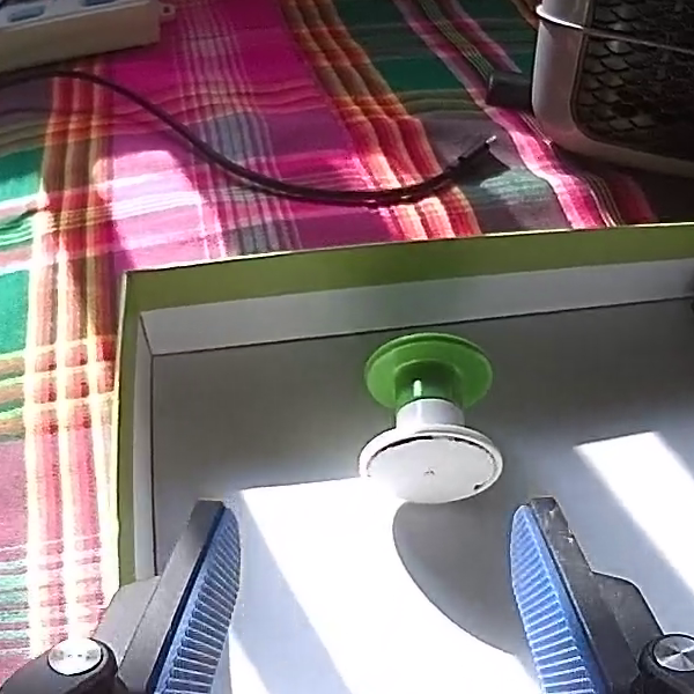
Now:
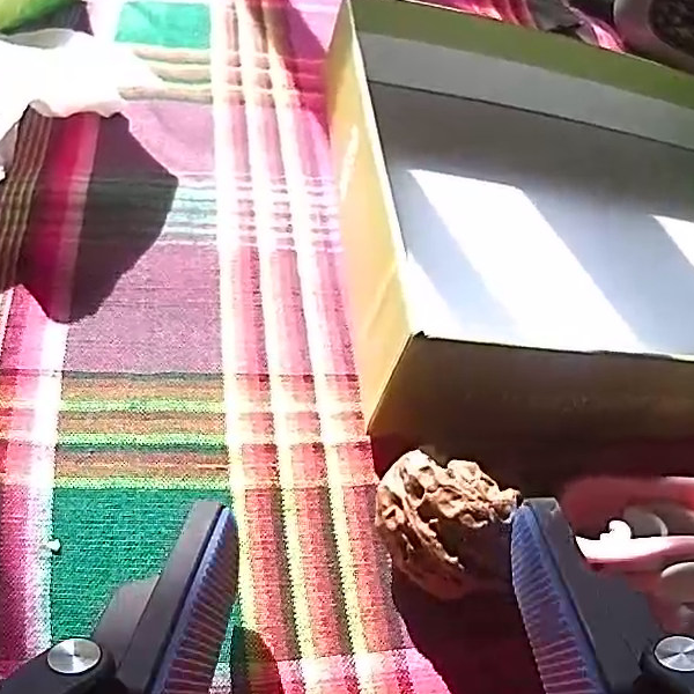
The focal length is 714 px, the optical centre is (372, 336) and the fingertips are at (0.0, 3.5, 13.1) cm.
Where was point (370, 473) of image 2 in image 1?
out of view
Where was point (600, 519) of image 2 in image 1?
out of view
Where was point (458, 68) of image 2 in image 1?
[283, 315]
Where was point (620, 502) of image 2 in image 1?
out of view
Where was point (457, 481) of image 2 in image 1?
out of view
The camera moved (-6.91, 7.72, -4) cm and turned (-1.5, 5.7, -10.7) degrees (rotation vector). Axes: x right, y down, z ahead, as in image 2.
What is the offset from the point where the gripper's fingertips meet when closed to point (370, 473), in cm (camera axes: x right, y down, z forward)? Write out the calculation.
Match in image 1: out of view, so can't triangulate
Estimated depth ≈ 15.0 cm
Right of the camera = (x - centre x) · depth / focal length = (370 - 372) · 15.0 / 714 = 0.0 cm
Down from the camera = (y - centre y) · depth / focal length = (473 - 336) · 15.0 / 714 = 2.9 cm
Offset = (right, down, depth) - fingertips = (0.0, 2.9, 15.0) - (0.0, 3.5, 13.1) = (0.0, -0.6, 1.9) cm
Between the fingers? no
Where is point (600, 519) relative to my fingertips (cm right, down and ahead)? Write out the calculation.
Match in image 1: out of view, so can't triangulate
Estimated depth ≈ 13.7 cm
Right of the camera ≈ 4.7 cm
Down from the camera ≈ 3.7 cm
Offset = (right, down, depth) - fingertips = (4.7, 3.7, 13.7) - (0.0, 3.5, 13.1) = (4.7, 0.2, 0.6) cm
Between the fingers? maybe
